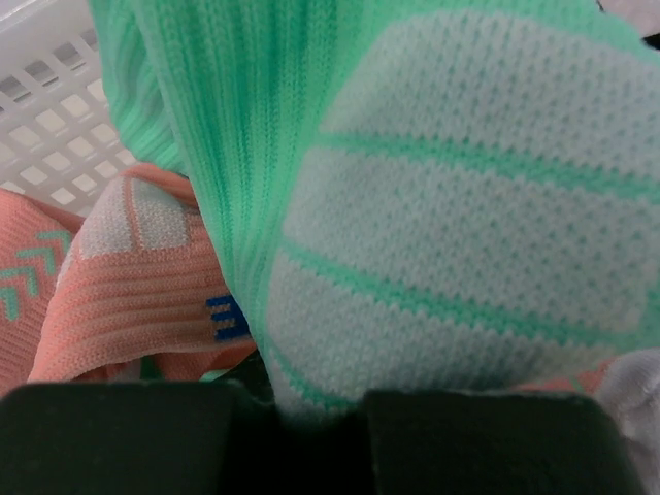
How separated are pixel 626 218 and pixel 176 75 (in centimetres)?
7.3

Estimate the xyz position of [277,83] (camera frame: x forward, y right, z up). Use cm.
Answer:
(6.9, -0.9, 2.9)

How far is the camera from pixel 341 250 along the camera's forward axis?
0.204ft

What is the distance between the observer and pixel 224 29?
66 mm

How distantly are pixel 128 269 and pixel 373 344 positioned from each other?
0.229 feet

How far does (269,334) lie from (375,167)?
3.3cm

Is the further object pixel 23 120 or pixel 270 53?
pixel 23 120

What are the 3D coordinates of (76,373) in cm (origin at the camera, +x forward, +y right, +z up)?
(8.7, -5.5, -2.7)

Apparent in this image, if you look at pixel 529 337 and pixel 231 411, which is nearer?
pixel 231 411

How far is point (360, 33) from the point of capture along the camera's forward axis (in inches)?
2.42

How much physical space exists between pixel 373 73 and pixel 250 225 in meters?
0.033

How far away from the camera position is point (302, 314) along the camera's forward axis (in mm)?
65

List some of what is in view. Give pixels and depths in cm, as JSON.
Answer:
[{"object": "pink-salmon sock", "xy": [135, 290], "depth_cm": 9.8}, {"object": "mint green sock", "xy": [454, 206], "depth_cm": 5.7}]

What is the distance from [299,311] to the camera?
0.214ft

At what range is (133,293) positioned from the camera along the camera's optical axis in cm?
9.8

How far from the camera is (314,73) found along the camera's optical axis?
0.218 feet

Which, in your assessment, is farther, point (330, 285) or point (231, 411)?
point (330, 285)

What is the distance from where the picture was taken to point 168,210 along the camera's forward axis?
11.4 centimetres
